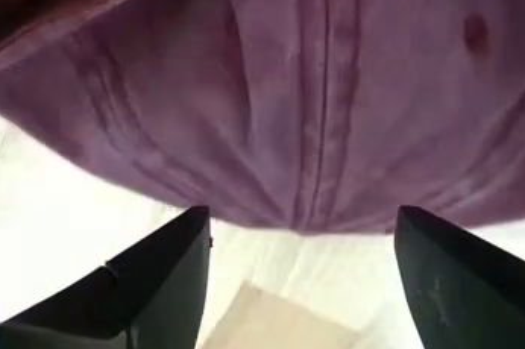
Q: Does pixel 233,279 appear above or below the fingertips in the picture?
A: below
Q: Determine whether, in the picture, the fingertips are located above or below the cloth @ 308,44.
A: below
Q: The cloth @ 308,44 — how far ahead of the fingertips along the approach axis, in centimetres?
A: 3.8
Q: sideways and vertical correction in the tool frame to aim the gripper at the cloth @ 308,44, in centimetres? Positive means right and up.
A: (0.7, 3.5)
